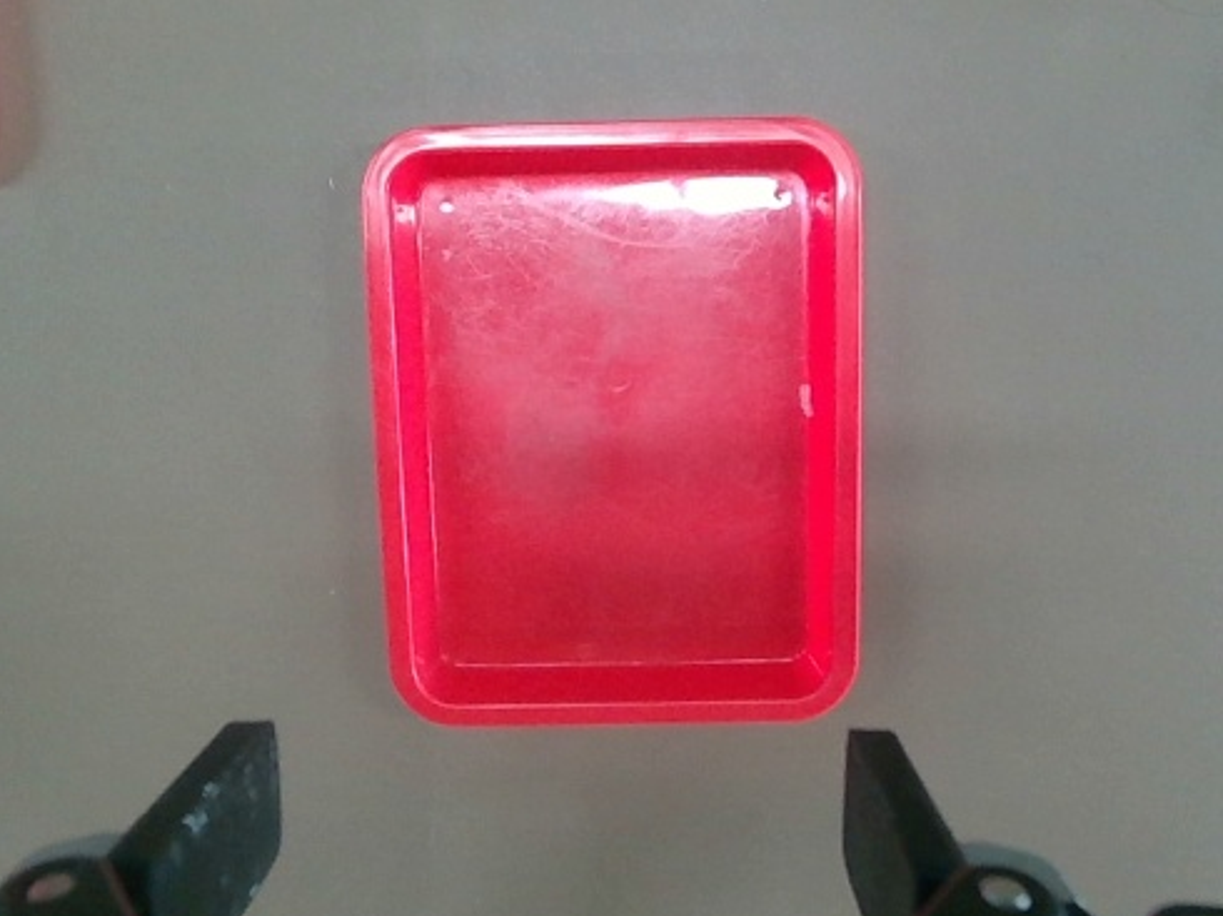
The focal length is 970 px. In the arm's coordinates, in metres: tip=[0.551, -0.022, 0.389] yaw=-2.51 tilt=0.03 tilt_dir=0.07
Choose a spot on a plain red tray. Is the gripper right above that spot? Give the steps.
Plain red tray: pixel (615, 308)
Going straight down, the gripper lands at: (626, 432)
Offset right in the picture ≈ -0.005 m
Offset up in the picture ≈ 0.071 m
Picture right, in the arm's axes = (cos(yaw), sin(yaw)) = (cos(-2.51), sin(-2.51)) = (-0.807, -0.590)
Picture up, in the arm's axes = (-sin(yaw), cos(yaw)) = (0.590, -0.807)
Move = offset right · picture right + offset up · picture up = -0.005 · (-0.807, -0.590) + 0.071 · (0.590, -0.807) = (0.046, -0.054) m
New position = tip + move = (0.551, -0.022) + (0.046, -0.054) = (0.597, -0.076) m
Distance to move = √(0.046² + (-0.054)²) = 0.071 m
Lined up (within 0.02 m)? 0.071 ≥ 0.02, so no
